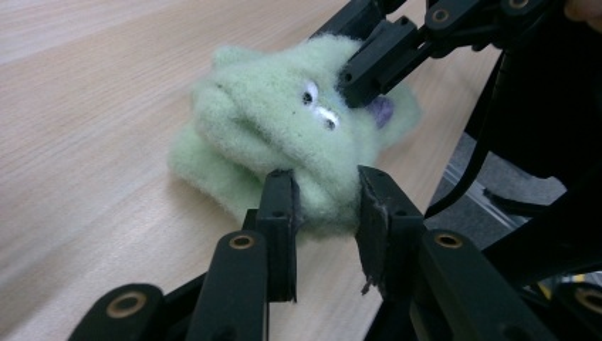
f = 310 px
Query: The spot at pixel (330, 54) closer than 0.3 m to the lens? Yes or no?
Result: yes
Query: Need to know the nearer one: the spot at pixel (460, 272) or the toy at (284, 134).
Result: the spot at pixel (460, 272)
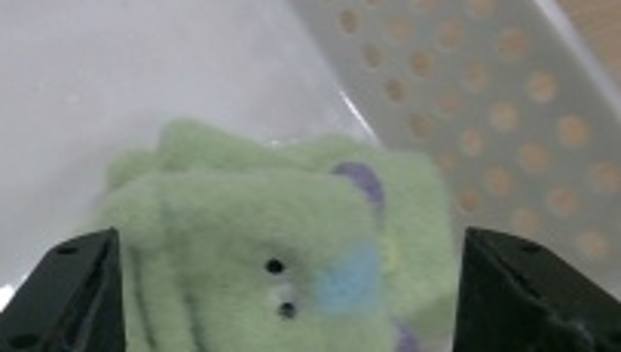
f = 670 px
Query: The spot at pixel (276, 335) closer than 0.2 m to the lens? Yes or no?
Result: yes
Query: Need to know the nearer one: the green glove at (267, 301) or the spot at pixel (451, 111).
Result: the green glove at (267, 301)
